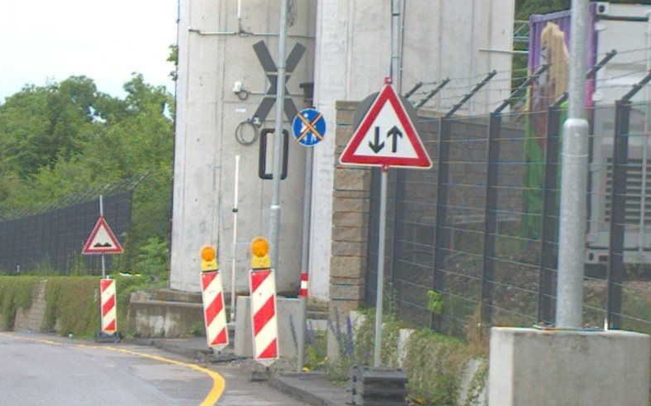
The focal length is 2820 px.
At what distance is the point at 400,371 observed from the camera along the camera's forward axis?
91.6 ft

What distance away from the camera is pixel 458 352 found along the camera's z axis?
84.5ft

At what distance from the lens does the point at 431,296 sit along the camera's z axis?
2841 centimetres

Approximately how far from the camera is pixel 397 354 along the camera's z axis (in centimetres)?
2924

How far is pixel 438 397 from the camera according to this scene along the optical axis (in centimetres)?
2642

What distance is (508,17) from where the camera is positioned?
56.9m

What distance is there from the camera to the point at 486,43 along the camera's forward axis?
53.5 meters

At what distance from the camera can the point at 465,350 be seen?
2559 cm

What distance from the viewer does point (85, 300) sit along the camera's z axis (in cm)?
7724
